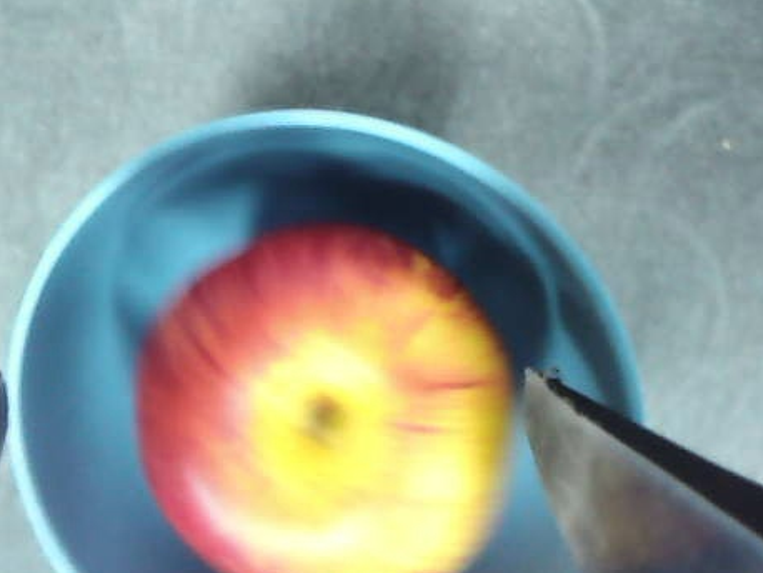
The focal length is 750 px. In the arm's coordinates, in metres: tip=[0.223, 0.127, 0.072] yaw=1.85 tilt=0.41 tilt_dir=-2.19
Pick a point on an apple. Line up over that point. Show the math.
Apple: pixel (327, 415)
Going straight down, the gripper lands at: (275, 392)
Error right in the picture ≈ 0.010 m
Error up in the picture ≈ -0.003 m
Picture right, in the arm's axes = (cos(yaw), sin(yaw)) = (cos(1.85), sin(1.85)) = (-0.276, 0.961)
Picture up, in the arm's axes = (-sin(yaw), cos(yaw)) = (-0.961, -0.276)
Move = error right · picture right + error up · picture up = 0.010 · (-0.276, 0.961) + (-0.003) · (-0.961, -0.276) = (0.000, 0.010) m
New position = tip + move = (0.223, 0.127) + (0.000, 0.010) = (0.223, 0.137) m
Distance to move = √(0.000² + 0.010²) = 0.010 m
Already lined up (within 0.02 m)? 0.010 < 0.02, so yes
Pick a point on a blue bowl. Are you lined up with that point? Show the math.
Blue bowl: pixel (74, 350)
Going straight down, the gripper lands at: (275, 392)
Error right in the picture ≈ -0.051 m
Error up in the picture ≈ 0.001 m
Picture right, in the arm's axes = (cos(yaw), sin(yaw)) = (cos(1.85), sin(1.85)) = (-0.276, 0.961)
Picture up, in the arm's axes = (-sin(yaw), cos(yaw)) = (-0.961, -0.276)
Move = error right · picture right + error up · picture up = -0.051 · (-0.276, 0.961) + 0.001 · (-0.961, -0.276) = (0.013, -0.049) m
New position = tip + move = (0.223, 0.127) + (0.013, -0.049) = (0.236, 0.078) m
Distance to move = √(0.013² + (-0.049)²) = 0.051 m
Lined up (within 0.02 m)? 0.051 ≥ 0.02, so no
